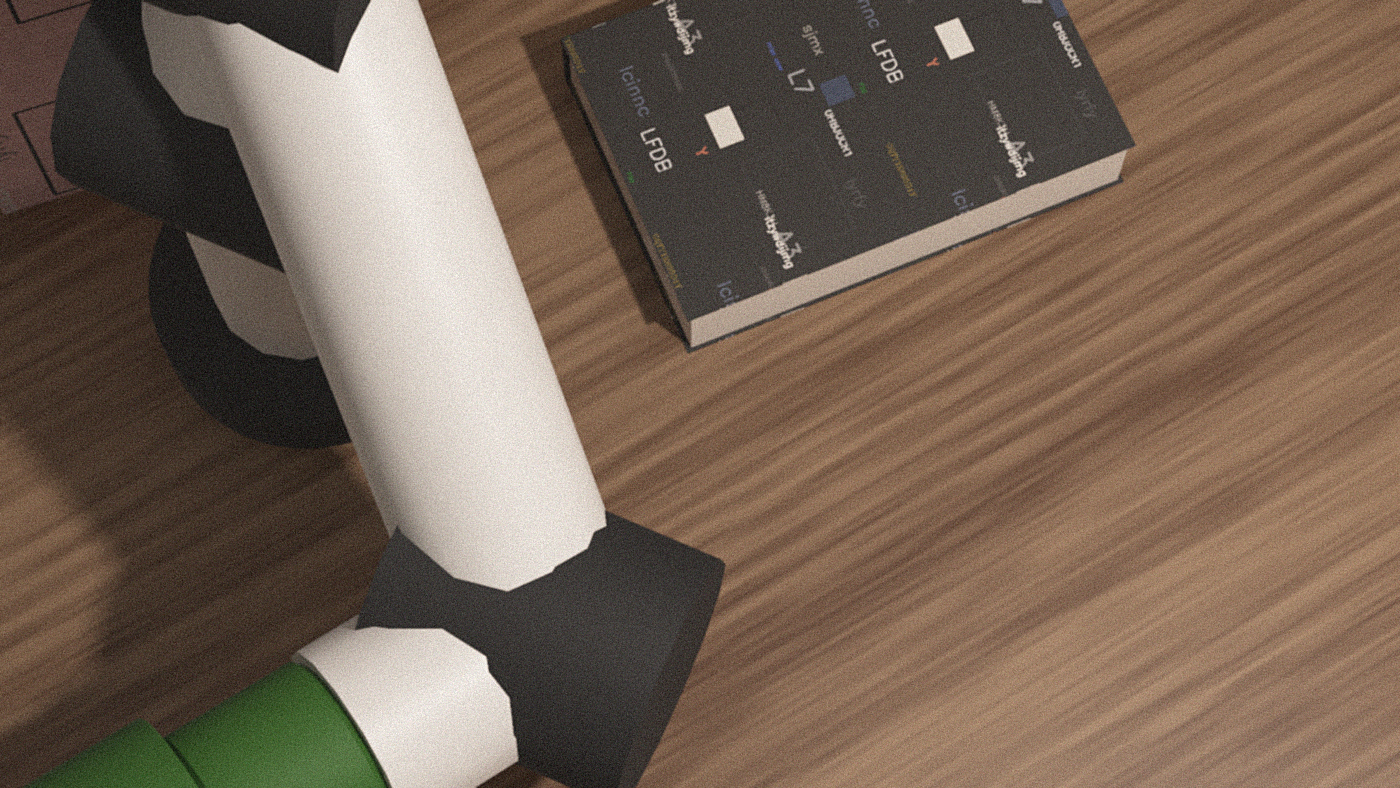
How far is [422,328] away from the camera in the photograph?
87.4cm

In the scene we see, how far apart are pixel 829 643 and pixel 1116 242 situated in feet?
0.617

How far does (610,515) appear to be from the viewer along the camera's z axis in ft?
3.051

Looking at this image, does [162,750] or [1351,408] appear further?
[1351,408]

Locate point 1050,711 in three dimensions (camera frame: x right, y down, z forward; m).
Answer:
(0.123, 0.112, 1.050)

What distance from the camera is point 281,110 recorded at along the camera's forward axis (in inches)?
33.63

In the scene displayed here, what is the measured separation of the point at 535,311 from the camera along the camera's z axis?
1.100 m

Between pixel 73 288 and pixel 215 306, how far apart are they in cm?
7.1

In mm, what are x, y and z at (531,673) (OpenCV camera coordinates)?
(-51, 84, 897)

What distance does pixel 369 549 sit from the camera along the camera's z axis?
107.0 cm

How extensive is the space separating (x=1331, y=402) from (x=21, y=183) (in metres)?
0.485

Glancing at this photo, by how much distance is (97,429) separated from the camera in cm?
108.4

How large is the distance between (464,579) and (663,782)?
0.172 m

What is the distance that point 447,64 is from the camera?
113.3 cm

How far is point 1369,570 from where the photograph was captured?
1068 mm

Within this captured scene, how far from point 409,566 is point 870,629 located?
0.719 ft

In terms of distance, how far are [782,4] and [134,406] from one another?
28.0 centimetres

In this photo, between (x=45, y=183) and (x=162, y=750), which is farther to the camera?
(x=45, y=183)

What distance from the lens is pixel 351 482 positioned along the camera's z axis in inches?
42.43

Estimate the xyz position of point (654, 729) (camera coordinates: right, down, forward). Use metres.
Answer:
(-0.014, 0.105, 0.938)

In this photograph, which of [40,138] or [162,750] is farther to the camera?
[40,138]
